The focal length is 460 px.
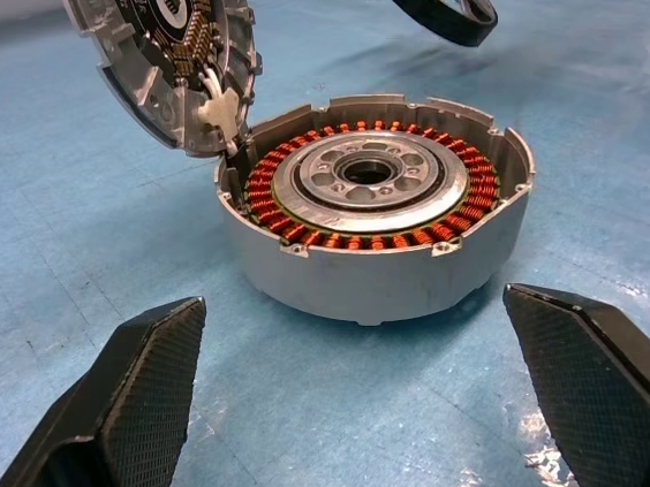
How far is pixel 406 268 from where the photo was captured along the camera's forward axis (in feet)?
0.365

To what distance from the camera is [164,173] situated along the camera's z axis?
0.693ft

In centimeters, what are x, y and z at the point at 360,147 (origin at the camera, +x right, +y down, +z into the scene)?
(1.2, -3.3, 15.8)

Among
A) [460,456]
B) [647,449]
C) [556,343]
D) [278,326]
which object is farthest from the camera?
[278,326]

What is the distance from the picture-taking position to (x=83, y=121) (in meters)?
0.265

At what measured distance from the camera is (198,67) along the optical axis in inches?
5.76

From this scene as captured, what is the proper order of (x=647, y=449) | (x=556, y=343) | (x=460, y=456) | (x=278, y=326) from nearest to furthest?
(x=647, y=449) < (x=556, y=343) < (x=460, y=456) < (x=278, y=326)

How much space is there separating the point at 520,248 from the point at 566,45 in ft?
0.723

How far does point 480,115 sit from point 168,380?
0.129 meters

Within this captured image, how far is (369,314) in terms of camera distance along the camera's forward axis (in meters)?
0.122

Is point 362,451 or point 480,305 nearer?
point 362,451

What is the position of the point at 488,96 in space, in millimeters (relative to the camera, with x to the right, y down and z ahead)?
(89, -81, 252)

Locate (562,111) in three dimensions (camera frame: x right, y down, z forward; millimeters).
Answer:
(120, -67, 232)

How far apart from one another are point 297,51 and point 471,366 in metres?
0.274

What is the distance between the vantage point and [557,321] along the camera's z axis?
84 mm

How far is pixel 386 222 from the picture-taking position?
0.418 feet

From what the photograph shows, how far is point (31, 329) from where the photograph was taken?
0.142 m

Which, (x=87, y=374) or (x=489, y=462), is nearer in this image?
(x=87, y=374)

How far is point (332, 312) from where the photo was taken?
12.4 cm

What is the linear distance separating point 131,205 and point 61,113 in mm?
133

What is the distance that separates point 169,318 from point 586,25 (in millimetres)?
375

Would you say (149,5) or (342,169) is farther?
(342,169)

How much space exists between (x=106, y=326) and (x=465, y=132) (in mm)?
137
